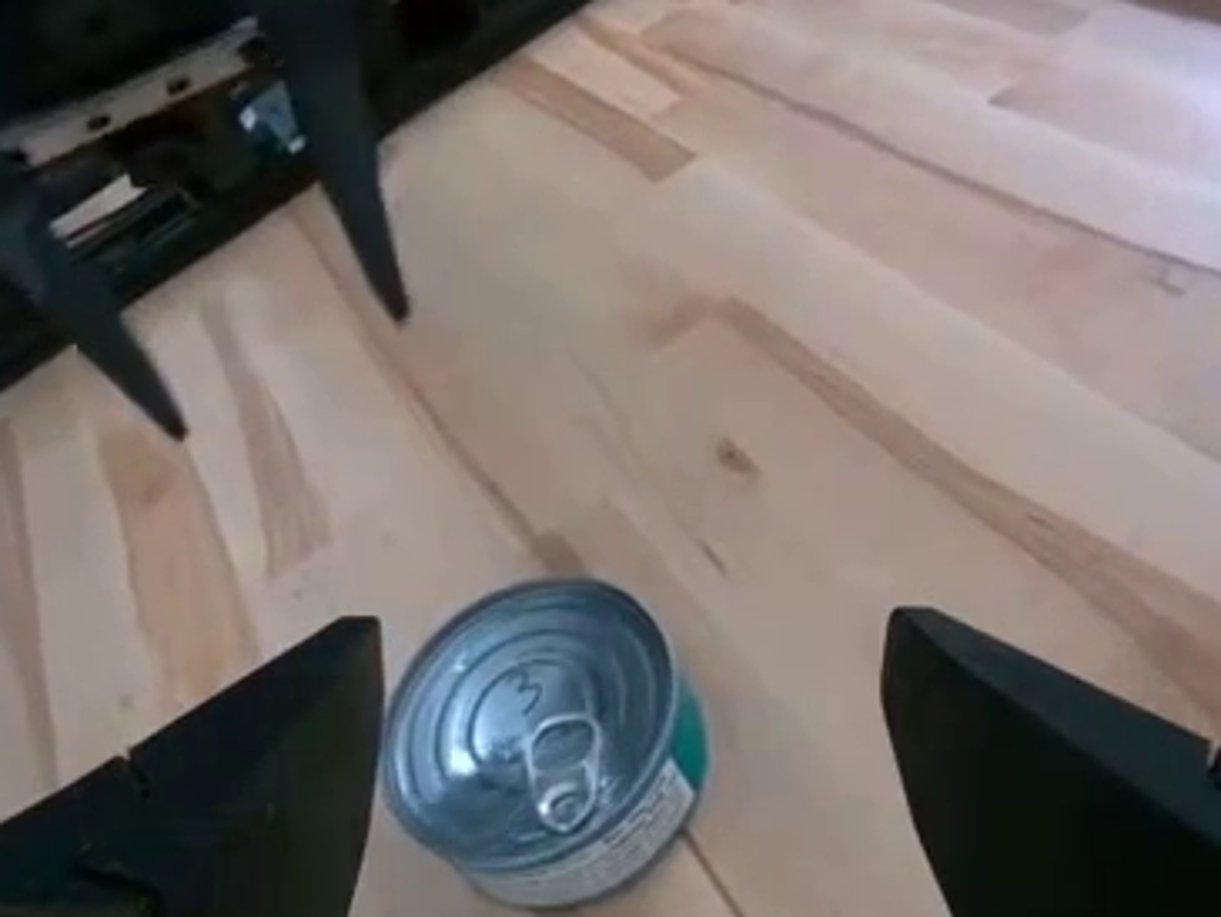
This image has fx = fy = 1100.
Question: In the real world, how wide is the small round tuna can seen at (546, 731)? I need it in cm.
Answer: 8 centimetres.

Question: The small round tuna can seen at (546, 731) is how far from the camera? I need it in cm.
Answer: 29 centimetres.

